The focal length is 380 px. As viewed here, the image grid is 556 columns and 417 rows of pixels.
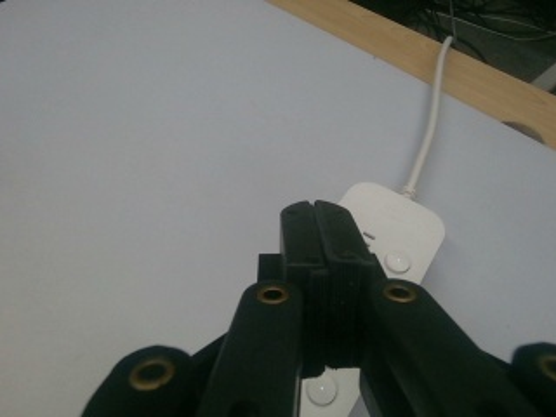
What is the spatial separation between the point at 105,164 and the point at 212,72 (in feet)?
0.47

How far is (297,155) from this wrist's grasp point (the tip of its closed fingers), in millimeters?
205

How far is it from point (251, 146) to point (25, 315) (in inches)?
7.90

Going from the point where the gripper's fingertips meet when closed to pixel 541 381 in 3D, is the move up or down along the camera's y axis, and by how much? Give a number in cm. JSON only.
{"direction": "down", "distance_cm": 1.8}

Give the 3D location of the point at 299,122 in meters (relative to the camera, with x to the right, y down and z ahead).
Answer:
(0.019, -0.076, 0.333)

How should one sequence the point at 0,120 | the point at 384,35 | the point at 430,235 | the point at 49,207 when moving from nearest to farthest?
1. the point at 430,235
2. the point at 49,207
3. the point at 0,120
4. the point at 384,35

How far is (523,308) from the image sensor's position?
24.0cm

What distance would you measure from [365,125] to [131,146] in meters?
0.20

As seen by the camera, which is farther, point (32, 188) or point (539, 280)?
point (32, 188)

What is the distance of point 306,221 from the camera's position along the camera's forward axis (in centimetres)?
9.8

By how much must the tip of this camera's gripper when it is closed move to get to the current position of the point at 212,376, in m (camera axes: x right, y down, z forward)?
(-0.016, 0.017, -0.061)

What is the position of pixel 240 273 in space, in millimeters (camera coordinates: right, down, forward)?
(-25, 44, 253)

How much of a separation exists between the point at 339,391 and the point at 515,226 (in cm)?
18.3

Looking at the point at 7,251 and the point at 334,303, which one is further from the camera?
the point at 7,251

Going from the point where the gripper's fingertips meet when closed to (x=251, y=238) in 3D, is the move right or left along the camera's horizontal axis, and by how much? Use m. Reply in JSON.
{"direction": "left", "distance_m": 0.026}

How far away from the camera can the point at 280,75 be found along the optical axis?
1.215 ft

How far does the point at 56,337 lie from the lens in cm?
22.9

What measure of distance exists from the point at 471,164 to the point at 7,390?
0.35m

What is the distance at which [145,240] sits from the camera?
0.27 metres

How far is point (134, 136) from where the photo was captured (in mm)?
325

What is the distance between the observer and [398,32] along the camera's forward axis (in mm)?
441

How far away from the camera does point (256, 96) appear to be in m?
0.35

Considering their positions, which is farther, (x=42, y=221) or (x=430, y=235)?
(x=42, y=221)

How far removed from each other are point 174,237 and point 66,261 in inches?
2.95

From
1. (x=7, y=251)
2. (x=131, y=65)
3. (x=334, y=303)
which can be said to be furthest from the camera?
(x=131, y=65)

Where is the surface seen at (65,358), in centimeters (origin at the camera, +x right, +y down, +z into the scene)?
(-12.7, 9.0, 22.2)

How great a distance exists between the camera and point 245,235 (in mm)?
270
